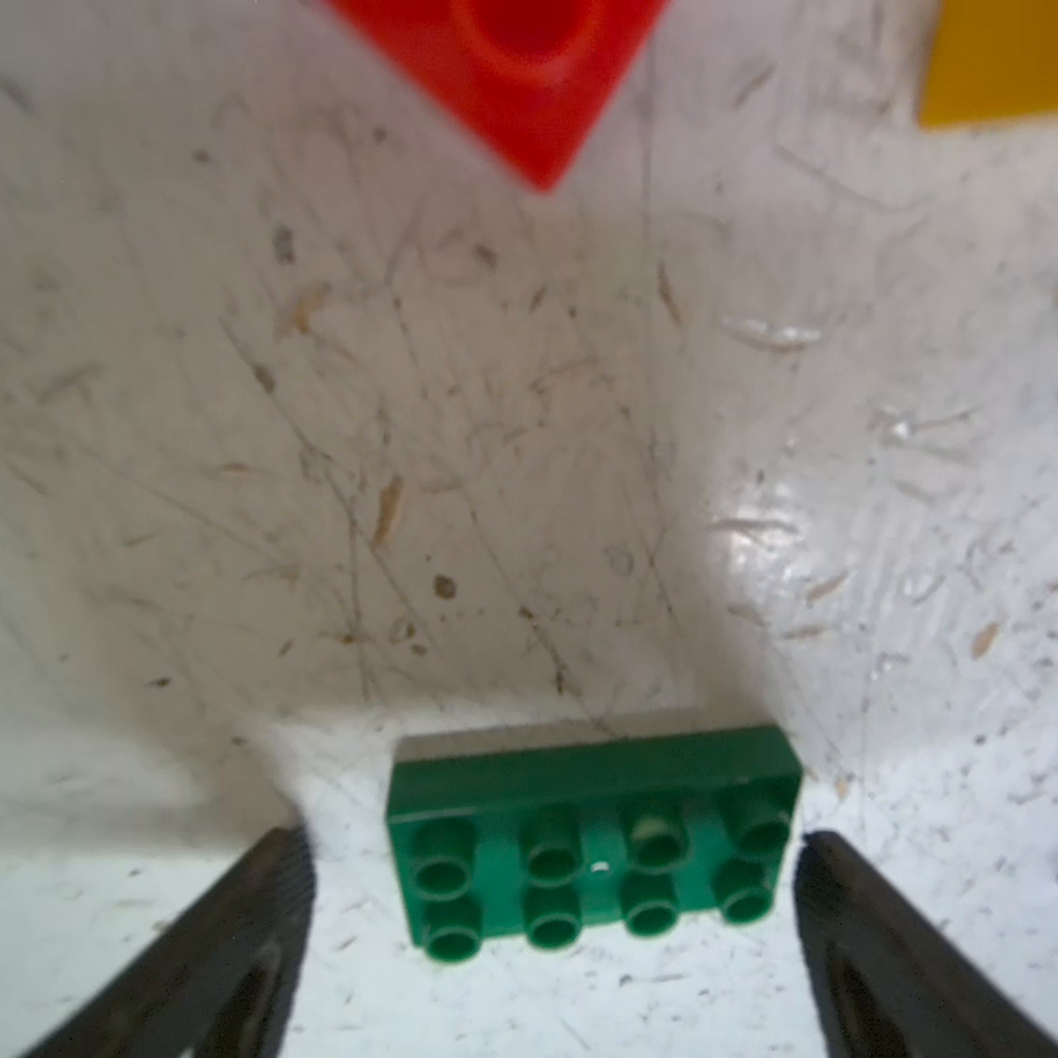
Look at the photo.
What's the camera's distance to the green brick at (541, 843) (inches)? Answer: I'd say 3.4 in.
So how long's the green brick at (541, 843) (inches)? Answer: Estimated 2.4 in.
